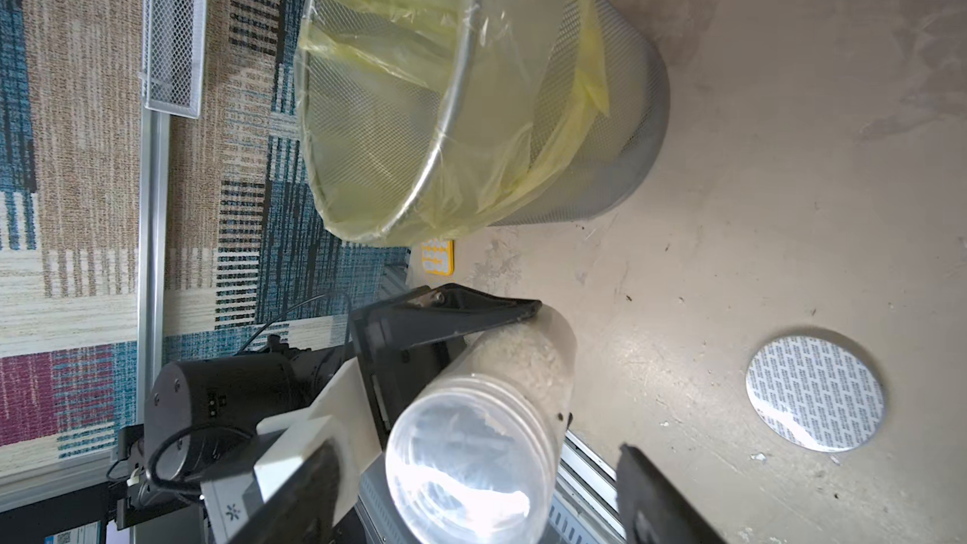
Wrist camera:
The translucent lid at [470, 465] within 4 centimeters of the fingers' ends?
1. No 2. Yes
2. Yes
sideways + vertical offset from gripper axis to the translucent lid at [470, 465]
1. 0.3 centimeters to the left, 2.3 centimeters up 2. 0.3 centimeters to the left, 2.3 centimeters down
2. 0.3 centimeters to the left, 2.3 centimeters down
